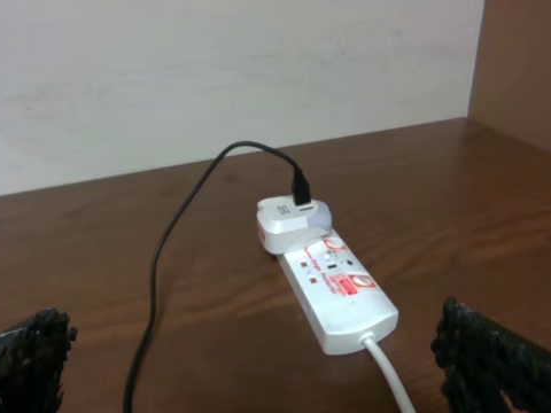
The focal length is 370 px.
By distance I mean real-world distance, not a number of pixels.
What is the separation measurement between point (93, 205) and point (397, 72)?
52.7 cm

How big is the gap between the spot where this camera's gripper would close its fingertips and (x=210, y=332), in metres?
0.226

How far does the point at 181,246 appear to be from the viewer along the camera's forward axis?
407 mm

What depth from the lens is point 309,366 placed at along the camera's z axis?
275mm

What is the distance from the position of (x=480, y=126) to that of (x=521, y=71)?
0.106 metres

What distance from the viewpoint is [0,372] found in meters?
0.067

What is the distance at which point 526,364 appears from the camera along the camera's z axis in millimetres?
70

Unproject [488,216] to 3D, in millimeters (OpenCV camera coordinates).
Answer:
(236, 11, 434)

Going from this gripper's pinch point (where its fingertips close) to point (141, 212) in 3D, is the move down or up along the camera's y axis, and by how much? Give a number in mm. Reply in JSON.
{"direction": "up", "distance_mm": 26}

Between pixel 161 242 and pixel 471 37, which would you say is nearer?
pixel 161 242

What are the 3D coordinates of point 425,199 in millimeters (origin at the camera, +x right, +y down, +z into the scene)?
(182, -9, 472)

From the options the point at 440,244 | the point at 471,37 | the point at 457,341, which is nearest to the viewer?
the point at 457,341

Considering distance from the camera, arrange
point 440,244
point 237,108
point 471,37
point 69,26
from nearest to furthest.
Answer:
point 440,244, point 69,26, point 237,108, point 471,37

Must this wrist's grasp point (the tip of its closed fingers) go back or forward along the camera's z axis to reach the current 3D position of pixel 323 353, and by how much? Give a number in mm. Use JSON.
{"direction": "forward", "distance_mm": 189}

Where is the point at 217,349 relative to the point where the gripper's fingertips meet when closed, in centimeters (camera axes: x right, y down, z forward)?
(-3.7, 7.8, 19.5)

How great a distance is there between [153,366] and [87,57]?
42.7cm

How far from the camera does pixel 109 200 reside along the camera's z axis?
0.506 meters

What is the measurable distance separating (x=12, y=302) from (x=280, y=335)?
26.5cm

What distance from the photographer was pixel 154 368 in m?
0.276

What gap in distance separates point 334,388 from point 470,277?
174 millimetres

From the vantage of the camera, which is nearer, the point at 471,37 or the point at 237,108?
the point at 237,108

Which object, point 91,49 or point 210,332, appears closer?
point 210,332

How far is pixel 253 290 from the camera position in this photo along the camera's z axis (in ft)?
1.126

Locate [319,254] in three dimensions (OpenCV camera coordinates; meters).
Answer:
(0.040, 0.044, 0.349)

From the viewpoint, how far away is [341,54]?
1.955 feet

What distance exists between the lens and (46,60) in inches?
18.85

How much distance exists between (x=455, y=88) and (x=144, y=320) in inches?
25.46
